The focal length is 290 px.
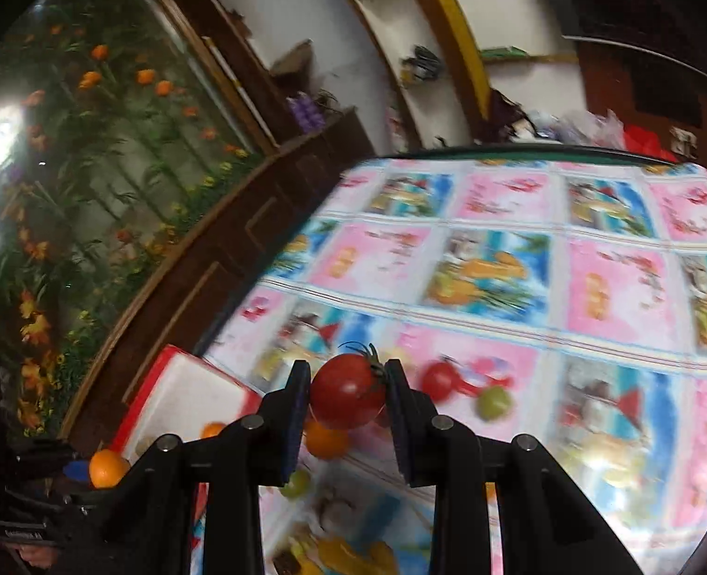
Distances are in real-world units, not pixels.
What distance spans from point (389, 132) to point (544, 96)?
0.85 metres

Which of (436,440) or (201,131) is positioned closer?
(436,440)

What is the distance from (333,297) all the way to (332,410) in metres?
0.22

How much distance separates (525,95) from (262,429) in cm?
148.5

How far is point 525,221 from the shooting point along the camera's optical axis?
0.28 m

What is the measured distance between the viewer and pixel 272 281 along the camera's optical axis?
38.4 cm

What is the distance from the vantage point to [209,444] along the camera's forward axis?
7.5cm

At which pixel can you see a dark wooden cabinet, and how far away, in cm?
[199,250], 94.8 cm

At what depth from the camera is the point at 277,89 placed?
111.5 centimetres

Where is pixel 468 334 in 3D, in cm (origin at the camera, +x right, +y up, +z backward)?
(9.6, -3.9, -22.4)

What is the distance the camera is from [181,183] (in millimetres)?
936

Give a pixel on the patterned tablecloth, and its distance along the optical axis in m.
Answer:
[511, 278], 0.240 m

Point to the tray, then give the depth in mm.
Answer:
(185, 390), 306 mm

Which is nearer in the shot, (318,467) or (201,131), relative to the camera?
(318,467)

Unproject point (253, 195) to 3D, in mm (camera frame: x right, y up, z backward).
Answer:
(-422, 395, -1126)

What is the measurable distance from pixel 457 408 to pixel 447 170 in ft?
1.22

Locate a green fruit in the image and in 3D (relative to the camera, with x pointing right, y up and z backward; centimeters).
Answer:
(492, 402), at (9.2, -7.4, -16.2)

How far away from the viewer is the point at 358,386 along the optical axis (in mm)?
111

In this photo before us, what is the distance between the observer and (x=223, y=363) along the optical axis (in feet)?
1.05

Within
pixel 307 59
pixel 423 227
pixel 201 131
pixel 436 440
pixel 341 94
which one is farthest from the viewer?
pixel 341 94

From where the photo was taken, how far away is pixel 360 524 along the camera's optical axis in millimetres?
151

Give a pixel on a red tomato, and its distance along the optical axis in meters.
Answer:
(345, 397), 0.108 meters
